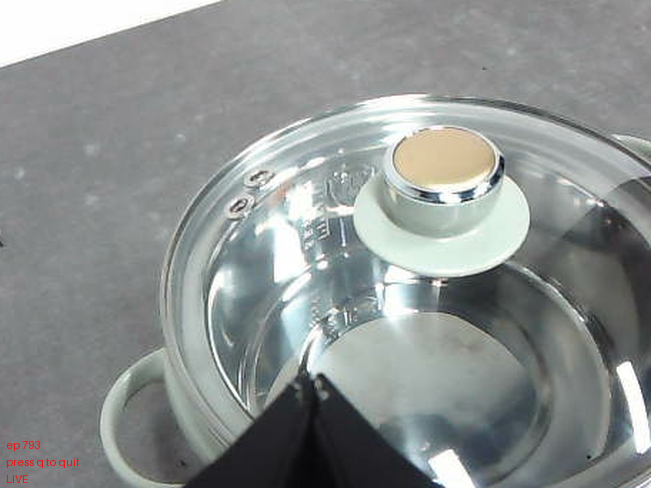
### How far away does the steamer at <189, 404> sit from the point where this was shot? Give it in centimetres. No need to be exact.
26

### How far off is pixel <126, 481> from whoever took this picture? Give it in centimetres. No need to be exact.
24

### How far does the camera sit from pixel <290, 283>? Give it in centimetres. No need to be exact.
35

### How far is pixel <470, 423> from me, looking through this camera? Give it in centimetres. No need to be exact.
33

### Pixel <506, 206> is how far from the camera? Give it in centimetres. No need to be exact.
25

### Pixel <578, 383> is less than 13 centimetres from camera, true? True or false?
False

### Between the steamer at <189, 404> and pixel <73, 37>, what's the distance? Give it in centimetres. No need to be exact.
59

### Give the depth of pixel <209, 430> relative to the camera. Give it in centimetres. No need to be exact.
24

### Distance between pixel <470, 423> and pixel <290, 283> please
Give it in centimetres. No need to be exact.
12

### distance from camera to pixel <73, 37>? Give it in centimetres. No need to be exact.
72

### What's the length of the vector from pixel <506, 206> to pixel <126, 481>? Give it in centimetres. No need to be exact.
18

